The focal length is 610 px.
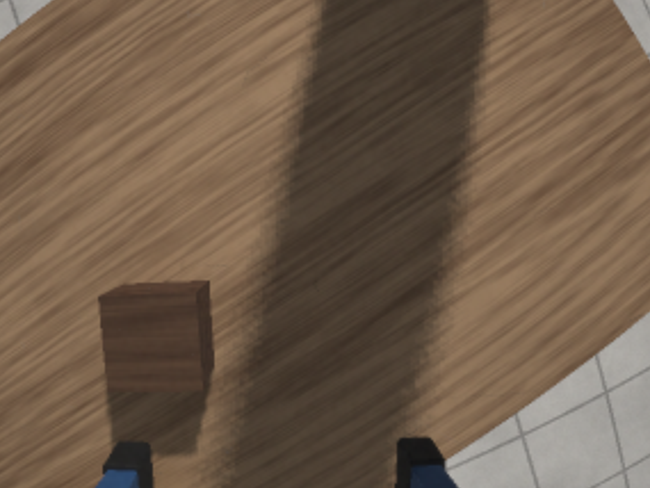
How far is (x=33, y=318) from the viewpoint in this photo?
10.80 inches

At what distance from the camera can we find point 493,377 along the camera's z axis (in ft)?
0.95

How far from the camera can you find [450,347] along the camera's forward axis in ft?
0.94

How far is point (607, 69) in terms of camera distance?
0.933 ft

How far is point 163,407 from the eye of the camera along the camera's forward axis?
28.1cm

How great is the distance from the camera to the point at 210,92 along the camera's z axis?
0.27m

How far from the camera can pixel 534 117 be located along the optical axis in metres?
0.28

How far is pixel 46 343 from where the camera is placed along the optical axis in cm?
27.6

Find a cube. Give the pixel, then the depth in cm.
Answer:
(158, 336), 23.8 cm
